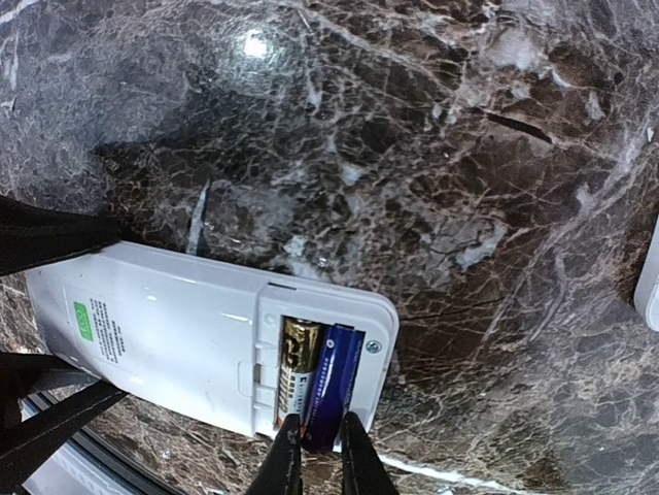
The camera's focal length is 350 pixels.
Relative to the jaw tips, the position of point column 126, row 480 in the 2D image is lower.
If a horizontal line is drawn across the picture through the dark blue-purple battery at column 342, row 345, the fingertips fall below it.
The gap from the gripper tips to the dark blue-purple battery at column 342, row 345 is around 29 mm.
